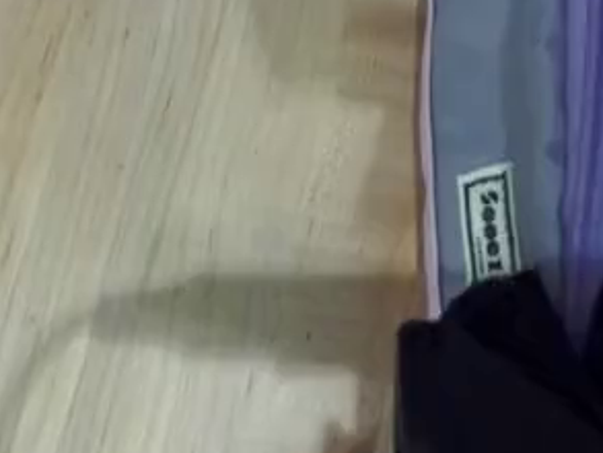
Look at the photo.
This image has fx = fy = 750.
Query: How far are pixel (295, 85) and pixel (256, 225) from each other, in mm? No need to be exact.
Result: Around 55 mm, point to point.
Query: is pixel (46, 136) closer than 490 mm to the camera
True or false?
Result: True.
Query: How far apart are pixel (132, 447) and pixel (147, 334) in real space, point to point, in mm? No need to be exact.
Result: approx 39 mm
Query: Checking: how far is pixel (132, 447) from my camera right now, in mm? No need to be exact.
Result: It's 264 mm away.
Query: From where this photo was taken, how far away is pixel (256, 225), in mm? No need to be exact.
Result: Looks like 276 mm.
Query: Calculate the distance from pixel (105, 305) to pixel (46, 136). (in mm) No need to be exact.
Result: Roughly 67 mm in a straight line.
Query: what depth is pixel (373, 437) at
(in mm) No need to be exact.
Result: Somewhere near 259 mm.
Query: Under 100 mm from the camera, pixel (105, 305)? True or false?
Result: False.
